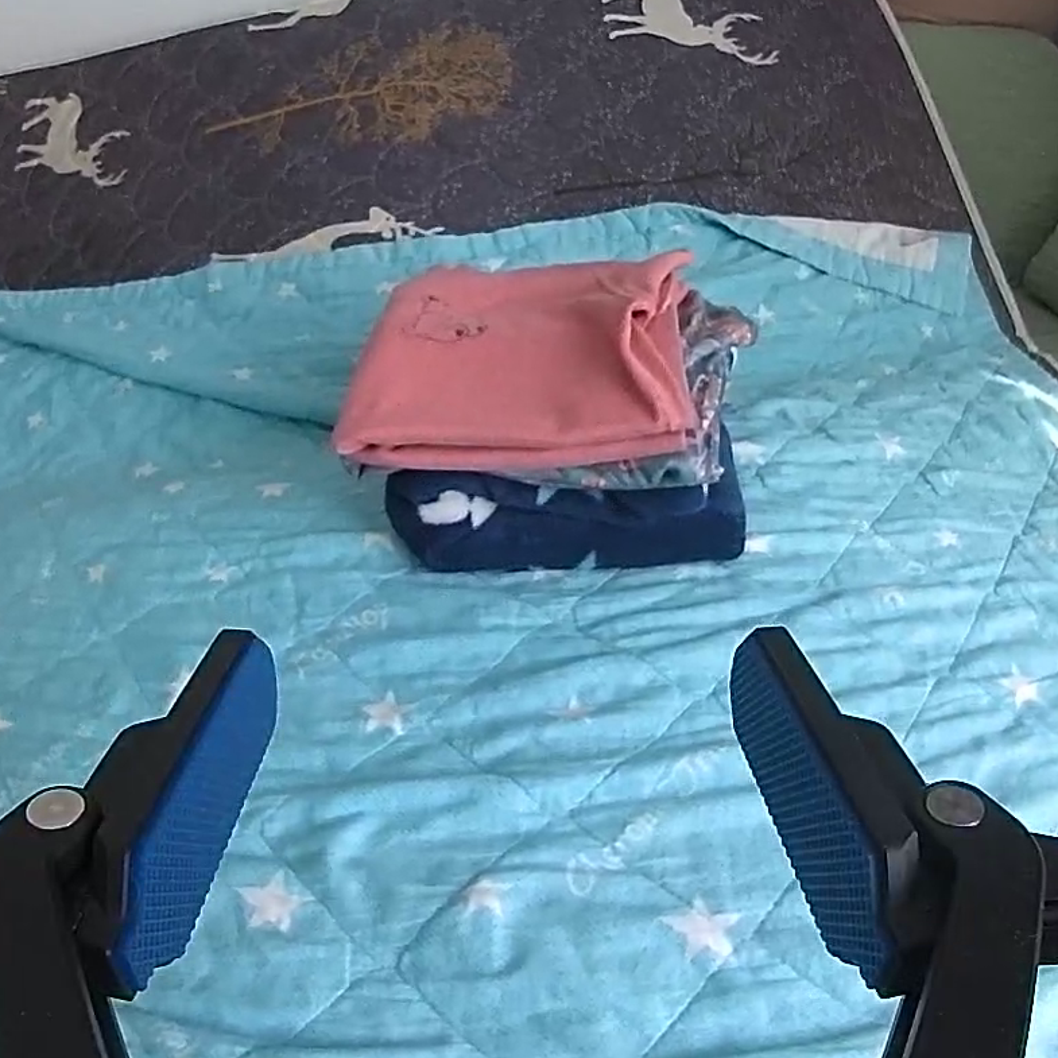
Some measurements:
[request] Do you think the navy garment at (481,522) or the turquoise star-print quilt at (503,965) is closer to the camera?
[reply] the turquoise star-print quilt
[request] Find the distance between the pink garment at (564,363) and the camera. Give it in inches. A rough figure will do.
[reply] ~17 inches
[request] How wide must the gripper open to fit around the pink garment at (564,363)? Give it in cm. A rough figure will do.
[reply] ~18 centimeters
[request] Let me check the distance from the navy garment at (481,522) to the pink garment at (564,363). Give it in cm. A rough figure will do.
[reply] ~10 centimeters
